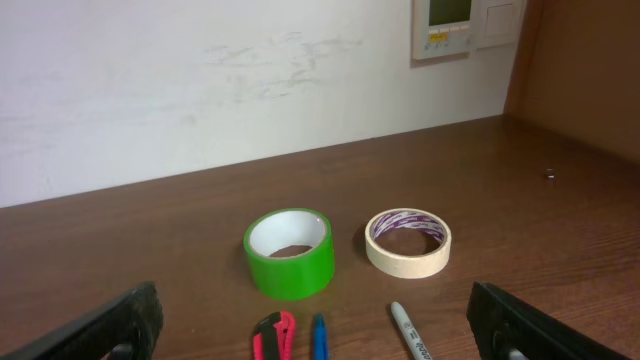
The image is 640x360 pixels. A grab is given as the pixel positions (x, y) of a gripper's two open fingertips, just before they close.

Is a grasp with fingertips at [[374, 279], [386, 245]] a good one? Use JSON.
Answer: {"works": true}

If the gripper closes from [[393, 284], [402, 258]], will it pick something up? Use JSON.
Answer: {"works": true}

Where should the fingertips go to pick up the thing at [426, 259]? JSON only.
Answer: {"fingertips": [[428, 246], [459, 249]]}

